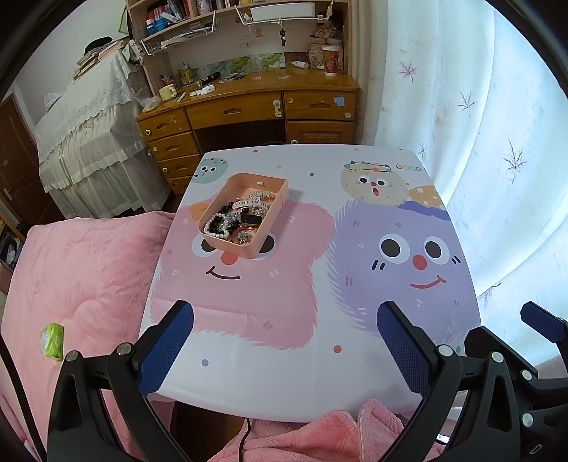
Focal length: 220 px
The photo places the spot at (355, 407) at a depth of 24.3 centimetres.
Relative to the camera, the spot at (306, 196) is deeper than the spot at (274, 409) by 22.3 centimetres.
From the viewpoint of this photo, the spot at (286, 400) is 26.3 centimetres away.
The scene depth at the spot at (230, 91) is 81.5 centimetres.
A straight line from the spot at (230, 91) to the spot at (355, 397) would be 113.5 centimetres long.
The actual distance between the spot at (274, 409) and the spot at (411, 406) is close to 21.8 centimetres.
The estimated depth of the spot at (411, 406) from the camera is 22.4 centimetres.
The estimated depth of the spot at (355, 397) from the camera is 25.2 centimetres.
